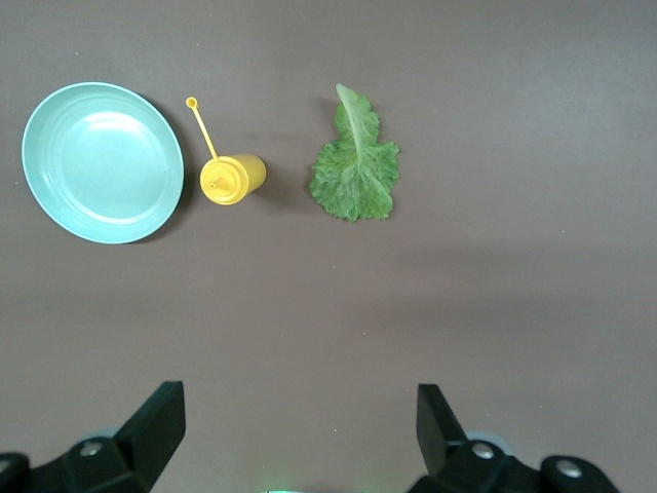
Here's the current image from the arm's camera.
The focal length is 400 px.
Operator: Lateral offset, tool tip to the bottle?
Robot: left by 3.1 inches
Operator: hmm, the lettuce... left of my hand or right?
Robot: right
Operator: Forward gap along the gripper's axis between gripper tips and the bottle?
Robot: 9.0 inches
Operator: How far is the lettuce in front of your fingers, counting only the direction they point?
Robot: 14.0 inches
